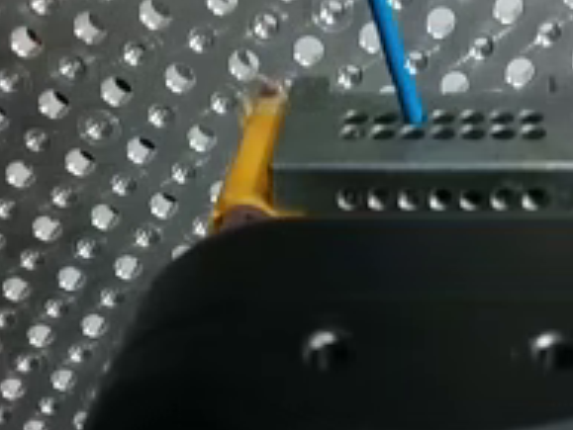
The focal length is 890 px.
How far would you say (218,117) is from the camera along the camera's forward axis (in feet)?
0.919

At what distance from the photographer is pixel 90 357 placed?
1.096 feet

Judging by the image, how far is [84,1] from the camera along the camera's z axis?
268mm

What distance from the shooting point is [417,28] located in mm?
258

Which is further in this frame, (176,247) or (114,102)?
(176,247)

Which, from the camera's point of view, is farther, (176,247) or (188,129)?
(176,247)

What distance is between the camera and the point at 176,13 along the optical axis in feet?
0.871

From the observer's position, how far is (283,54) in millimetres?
268

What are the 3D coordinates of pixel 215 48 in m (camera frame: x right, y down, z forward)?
(-0.021, -0.050, 0.269)

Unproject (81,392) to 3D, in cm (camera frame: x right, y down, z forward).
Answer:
(-7.4, 6.5, 34.3)

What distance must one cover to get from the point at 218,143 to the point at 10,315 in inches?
4.17

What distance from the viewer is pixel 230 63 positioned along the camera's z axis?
27.2cm

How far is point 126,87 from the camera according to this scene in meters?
0.283

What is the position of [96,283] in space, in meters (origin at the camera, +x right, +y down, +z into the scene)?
(-0.064, 0.023, 0.318)

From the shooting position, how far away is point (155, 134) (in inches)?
11.26

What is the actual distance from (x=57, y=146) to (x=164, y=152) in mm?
33

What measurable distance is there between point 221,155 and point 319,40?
0.166ft

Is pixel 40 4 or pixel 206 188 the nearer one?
pixel 40 4

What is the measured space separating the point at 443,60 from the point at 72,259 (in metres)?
0.143

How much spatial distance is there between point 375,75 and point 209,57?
50 mm

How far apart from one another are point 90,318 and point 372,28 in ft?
0.483
